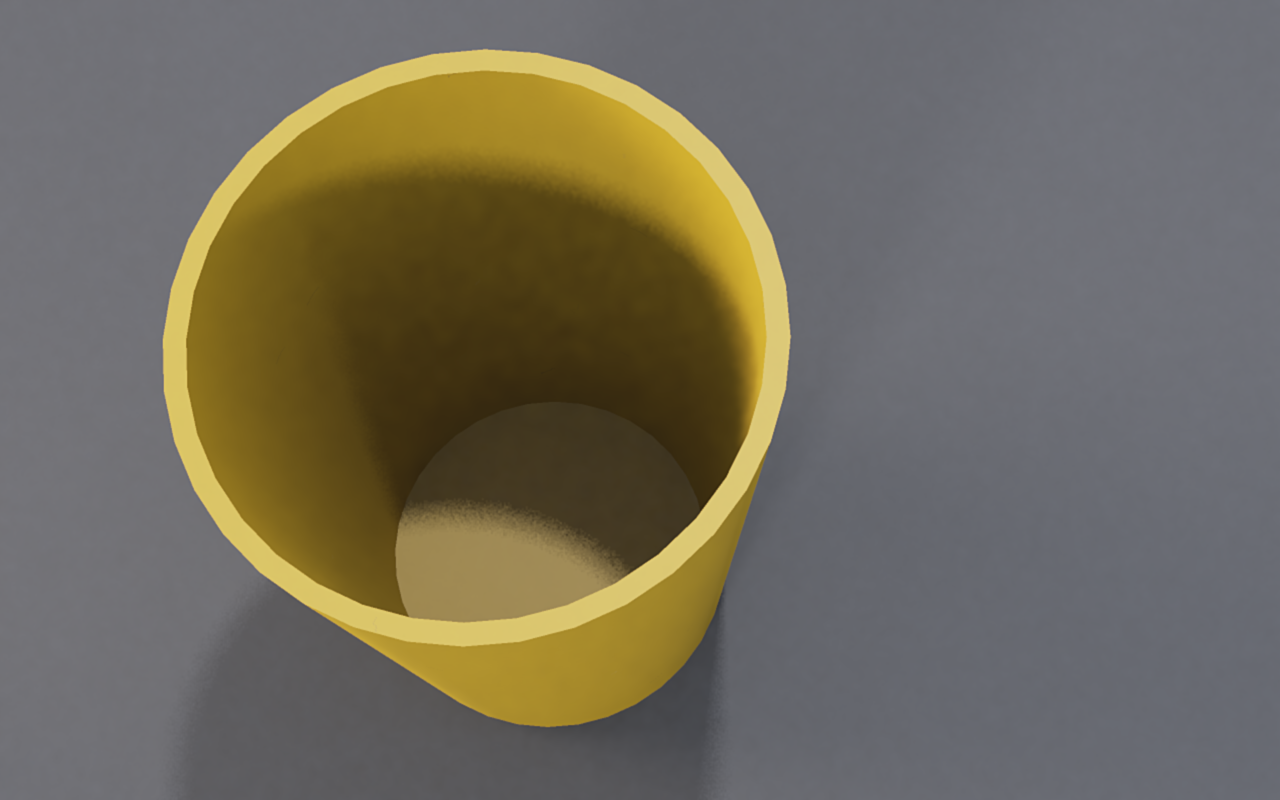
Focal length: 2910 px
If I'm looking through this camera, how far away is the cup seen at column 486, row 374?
18.4 inches
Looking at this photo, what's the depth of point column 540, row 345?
18.1 inches
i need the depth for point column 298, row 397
16.6 inches
